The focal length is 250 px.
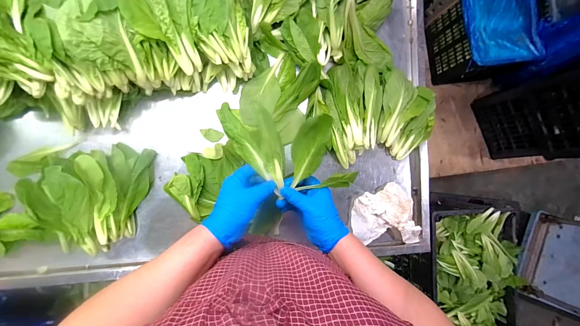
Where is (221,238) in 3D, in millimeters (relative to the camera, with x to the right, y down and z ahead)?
(-97, 107, 362)

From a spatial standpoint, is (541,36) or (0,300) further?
(541,36)

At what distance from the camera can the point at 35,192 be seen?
41.7 centimetres

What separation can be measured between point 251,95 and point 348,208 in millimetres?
322

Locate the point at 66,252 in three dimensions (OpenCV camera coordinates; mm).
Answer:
(-419, 167, 476)

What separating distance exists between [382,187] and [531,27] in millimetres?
1037

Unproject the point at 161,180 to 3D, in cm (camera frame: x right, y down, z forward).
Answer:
(-25.7, 3.5, 51.1)

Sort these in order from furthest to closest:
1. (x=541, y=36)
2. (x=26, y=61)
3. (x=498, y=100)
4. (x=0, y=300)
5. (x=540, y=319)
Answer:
(x=540, y=319), (x=498, y=100), (x=541, y=36), (x=0, y=300), (x=26, y=61)

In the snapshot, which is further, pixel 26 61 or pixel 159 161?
pixel 159 161

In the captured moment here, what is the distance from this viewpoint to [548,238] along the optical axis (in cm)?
122.4

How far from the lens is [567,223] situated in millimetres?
1227

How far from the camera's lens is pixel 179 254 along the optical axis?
0.335 metres

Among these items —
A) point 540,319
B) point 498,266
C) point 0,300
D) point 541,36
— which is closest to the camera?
point 0,300

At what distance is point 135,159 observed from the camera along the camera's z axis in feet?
1.613

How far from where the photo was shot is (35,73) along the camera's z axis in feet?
1.275

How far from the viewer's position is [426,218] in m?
0.566

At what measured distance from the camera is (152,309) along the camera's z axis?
29.6cm

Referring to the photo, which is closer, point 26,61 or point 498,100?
point 26,61

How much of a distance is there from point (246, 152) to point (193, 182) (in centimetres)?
13.7

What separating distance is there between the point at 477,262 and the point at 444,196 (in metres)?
0.503

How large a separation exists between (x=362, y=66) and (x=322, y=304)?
476 mm

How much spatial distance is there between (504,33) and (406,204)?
92.4 cm

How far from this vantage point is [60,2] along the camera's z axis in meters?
0.371
